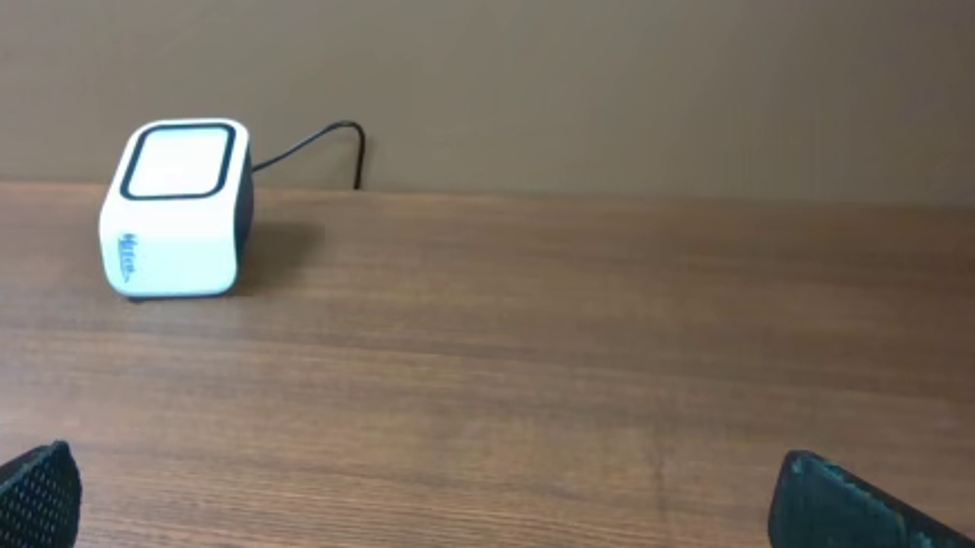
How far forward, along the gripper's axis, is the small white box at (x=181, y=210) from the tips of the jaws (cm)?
35.8 centimetres
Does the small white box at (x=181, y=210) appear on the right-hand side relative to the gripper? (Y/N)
N
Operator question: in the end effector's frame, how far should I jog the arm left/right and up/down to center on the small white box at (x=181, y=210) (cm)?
16.2 centimetres to the left and 12.0 centimetres down
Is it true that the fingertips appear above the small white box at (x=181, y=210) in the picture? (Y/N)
N
